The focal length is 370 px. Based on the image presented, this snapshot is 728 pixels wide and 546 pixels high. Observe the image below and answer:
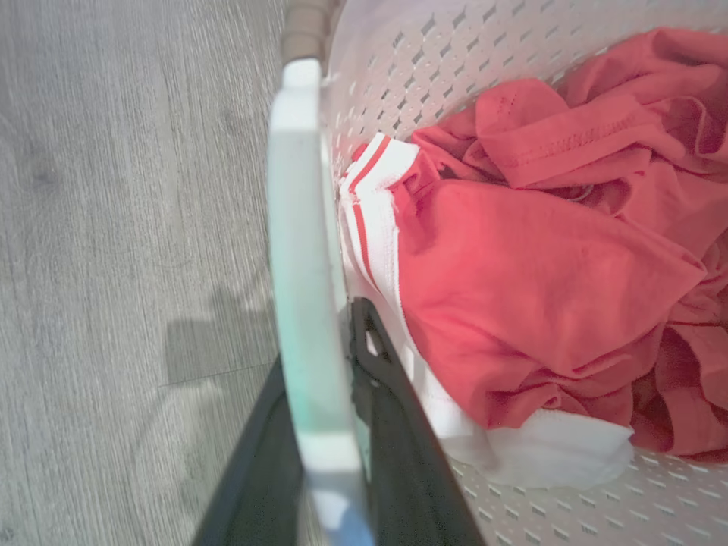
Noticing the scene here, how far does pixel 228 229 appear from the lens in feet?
0.86

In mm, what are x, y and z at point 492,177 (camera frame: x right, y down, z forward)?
(61, -46, 179)

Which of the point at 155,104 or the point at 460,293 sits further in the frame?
the point at 155,104

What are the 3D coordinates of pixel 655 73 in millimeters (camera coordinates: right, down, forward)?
(128, -88, 160)

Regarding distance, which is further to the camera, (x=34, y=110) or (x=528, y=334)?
(x=34, y=110)

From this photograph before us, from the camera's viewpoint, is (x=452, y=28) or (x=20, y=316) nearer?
(x=452, y=28)

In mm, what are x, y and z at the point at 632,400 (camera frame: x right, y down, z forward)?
(134, 64, 189)

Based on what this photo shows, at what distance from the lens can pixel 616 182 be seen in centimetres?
16.8

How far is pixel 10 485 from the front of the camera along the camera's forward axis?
237mm

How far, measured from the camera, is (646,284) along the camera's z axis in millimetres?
165

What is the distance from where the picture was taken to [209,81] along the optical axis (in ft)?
0.87

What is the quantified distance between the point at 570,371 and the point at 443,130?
0.417 feet

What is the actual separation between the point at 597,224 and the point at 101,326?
11.88 inches

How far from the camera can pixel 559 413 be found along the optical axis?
17.8cm

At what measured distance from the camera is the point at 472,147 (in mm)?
178

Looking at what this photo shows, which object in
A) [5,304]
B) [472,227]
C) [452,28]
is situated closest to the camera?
[452,28]

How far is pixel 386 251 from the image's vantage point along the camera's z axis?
0.504 feet

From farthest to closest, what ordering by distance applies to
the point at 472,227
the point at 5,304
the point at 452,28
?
the point at 5,304, the point at 472,227, the point at 452,28

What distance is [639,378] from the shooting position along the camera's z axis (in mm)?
194

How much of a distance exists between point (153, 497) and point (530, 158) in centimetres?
31.0

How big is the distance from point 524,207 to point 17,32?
37.3cm

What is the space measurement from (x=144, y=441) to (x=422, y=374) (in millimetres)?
208

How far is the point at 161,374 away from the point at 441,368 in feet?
0.65
